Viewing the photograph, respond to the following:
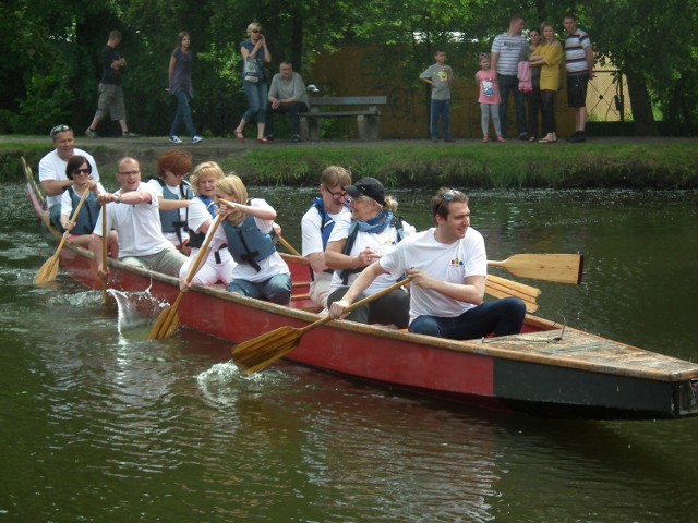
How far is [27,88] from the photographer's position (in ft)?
84.5

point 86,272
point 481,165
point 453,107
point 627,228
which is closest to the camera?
point 86,272

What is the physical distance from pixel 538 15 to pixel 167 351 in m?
12.1

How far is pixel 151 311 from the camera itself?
34.3 feet

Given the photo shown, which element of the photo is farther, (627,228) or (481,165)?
(481,165)

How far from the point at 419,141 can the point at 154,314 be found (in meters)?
11.2

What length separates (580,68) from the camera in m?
18.2

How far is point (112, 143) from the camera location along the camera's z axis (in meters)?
20.9

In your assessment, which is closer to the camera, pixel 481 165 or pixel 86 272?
pixel 86 272

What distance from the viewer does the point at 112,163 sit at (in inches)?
782

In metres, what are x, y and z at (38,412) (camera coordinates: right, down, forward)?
(-1.83, 0.89, 7.88)

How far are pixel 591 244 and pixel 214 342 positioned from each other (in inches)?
210

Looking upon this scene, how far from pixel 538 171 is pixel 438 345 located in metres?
10.3

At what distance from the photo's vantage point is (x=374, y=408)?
26.1 feet

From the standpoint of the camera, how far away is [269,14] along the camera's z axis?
21.1 meters

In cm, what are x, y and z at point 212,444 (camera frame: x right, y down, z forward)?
(-75, 100, 729)

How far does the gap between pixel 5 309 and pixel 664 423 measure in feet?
18.7

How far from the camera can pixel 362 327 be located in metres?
8.05

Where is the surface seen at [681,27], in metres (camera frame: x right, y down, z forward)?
(4.66, -3.28, 18.72)

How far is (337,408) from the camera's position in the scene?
7.97m

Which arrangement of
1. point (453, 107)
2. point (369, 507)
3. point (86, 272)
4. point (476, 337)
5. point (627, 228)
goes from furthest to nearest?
point (453, 107), point (627, 228), point (86, 272), point (476, 337), point (369, 507)

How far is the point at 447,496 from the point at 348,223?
2607mm
